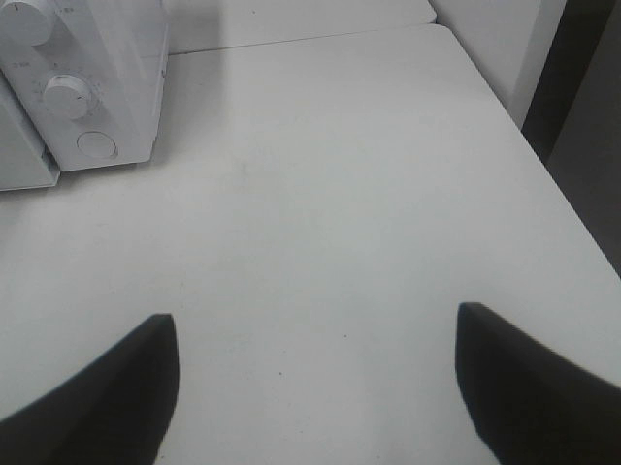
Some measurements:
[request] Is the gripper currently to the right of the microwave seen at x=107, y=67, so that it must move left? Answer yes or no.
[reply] yes
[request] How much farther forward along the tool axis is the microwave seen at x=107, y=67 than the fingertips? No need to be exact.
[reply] around 14 inches
